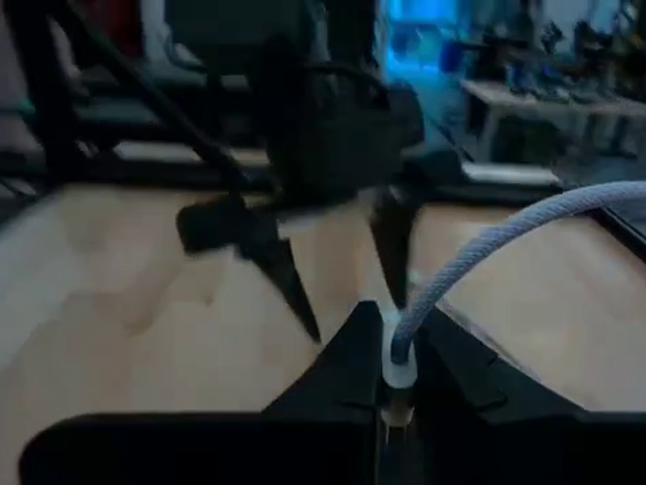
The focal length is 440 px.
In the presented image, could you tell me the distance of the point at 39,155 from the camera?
594 mm

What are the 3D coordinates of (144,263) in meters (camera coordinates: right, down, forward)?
(-0.173, 0.020, 0.434)

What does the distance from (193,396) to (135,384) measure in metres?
0.042

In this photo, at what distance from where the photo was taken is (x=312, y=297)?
0.400 meters

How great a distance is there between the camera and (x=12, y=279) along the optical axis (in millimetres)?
401

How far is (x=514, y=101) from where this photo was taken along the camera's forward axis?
223.8 cm

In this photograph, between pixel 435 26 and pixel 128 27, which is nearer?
pixel 128 27

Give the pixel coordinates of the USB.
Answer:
(495,236)

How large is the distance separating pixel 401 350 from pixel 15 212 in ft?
1.836

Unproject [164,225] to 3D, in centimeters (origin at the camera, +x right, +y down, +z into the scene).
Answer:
(-17.8, -1.9, 50.3)

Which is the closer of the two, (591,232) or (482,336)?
(482,336)

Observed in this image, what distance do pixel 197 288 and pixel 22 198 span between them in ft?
0.970

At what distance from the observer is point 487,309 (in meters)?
0.398

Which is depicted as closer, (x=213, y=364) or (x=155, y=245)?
(x=213, y=364)

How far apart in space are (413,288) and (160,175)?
0.368 metres

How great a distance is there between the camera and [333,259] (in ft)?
1.501

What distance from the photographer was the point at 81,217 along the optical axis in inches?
20.02

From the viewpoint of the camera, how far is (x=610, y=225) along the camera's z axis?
557 millimetres
